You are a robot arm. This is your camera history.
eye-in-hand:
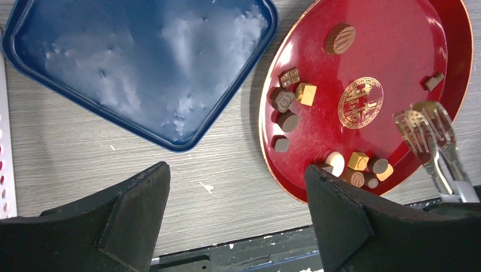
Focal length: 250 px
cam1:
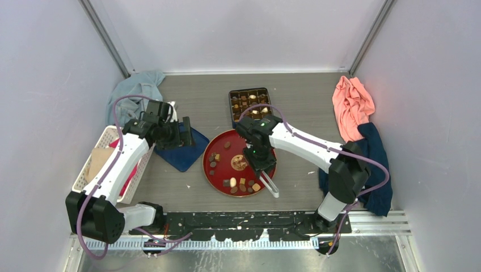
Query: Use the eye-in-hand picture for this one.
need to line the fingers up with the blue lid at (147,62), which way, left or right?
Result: Pretty sure it's left.
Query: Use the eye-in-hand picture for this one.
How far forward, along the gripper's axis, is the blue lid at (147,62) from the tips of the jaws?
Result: 5.0in or so.
